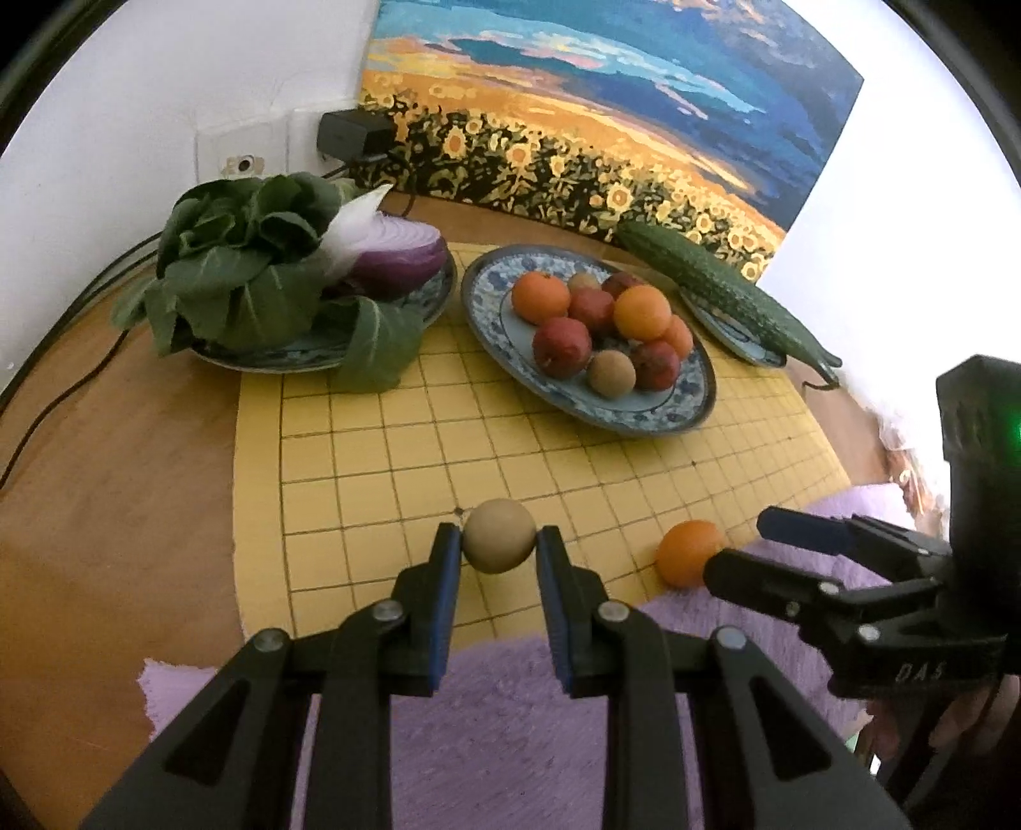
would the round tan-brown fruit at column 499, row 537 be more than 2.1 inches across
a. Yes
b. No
b
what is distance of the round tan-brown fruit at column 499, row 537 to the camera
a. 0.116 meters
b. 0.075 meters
a
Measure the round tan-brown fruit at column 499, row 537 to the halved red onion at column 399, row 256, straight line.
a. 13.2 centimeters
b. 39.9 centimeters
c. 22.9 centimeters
a
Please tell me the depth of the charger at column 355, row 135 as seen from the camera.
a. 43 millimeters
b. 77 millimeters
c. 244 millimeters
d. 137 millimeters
c
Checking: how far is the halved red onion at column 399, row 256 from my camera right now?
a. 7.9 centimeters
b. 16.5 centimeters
b
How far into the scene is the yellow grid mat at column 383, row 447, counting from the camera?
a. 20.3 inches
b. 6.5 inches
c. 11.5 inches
b
